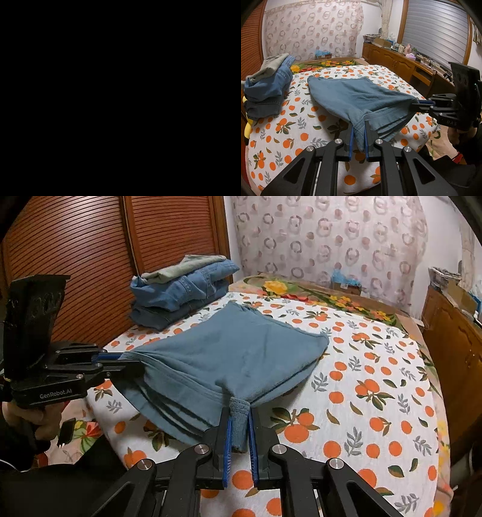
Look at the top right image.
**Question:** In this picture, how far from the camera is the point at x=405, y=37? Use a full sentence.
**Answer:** From the viewpoint of this photo, the point at x=405, y=37 is 149 centimeters away.

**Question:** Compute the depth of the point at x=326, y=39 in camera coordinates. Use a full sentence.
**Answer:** The point at x=326, y=39 lies at roughly 163 centimeters from the camera.

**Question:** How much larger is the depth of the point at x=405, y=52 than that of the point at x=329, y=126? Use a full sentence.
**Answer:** Taking the point at x=329, y=126 as the reference, the point at x=405, y=52 is farther away by 124 centimeters.

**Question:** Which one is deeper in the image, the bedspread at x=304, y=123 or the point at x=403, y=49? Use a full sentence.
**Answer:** Of the point at x=403, y=49 and the bedspread at x=304, y=123, the camera is farther from the point at x=403, y=49.

